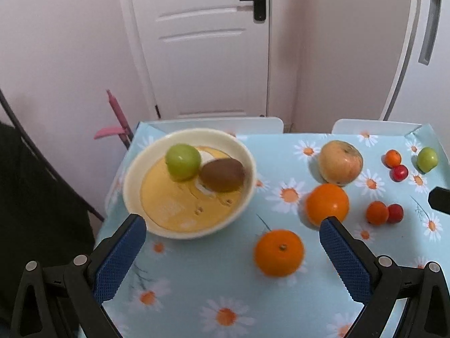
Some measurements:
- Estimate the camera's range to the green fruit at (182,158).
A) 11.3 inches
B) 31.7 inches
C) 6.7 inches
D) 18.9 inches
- A) 11.3 inches
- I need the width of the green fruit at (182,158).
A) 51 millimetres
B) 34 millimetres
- A) 51 millimetres
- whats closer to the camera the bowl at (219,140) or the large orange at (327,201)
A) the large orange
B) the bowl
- A) the large orange
